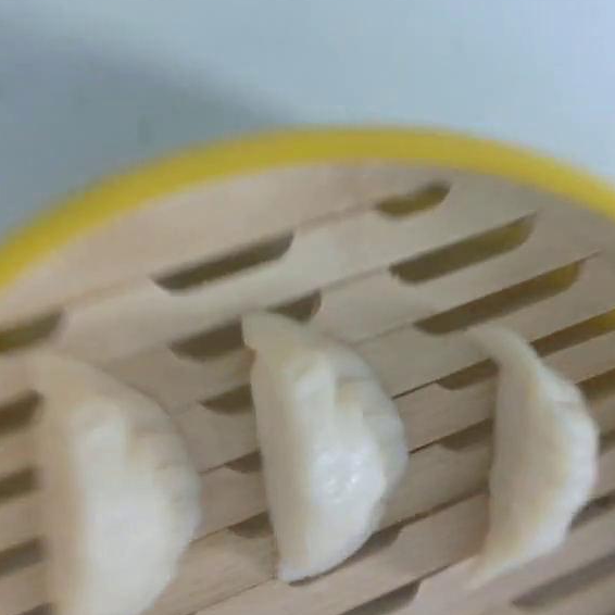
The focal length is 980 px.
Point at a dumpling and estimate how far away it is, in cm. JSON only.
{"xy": [118, 479], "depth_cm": 19.9}
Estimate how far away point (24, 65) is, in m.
0.240
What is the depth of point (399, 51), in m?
0.266
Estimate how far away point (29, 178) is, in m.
0.241
